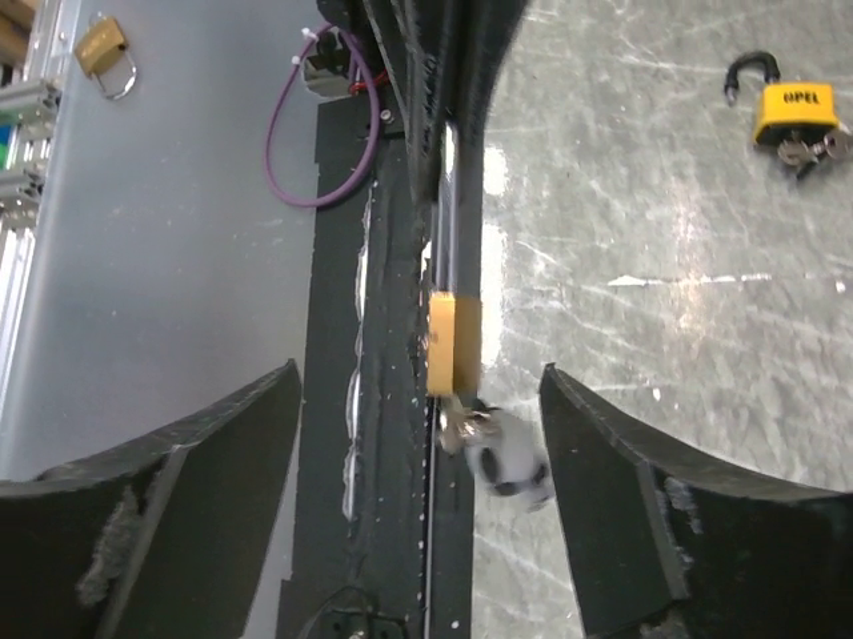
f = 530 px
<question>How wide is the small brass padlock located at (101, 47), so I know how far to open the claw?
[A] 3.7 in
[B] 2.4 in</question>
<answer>[B] 2.4 in</answer>
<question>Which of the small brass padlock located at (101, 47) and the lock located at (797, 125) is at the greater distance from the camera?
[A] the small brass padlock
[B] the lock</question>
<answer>[A] the small brass padlock</answer>
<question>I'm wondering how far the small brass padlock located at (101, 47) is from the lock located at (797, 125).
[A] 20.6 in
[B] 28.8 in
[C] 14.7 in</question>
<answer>[B] 28.8 in</answer>
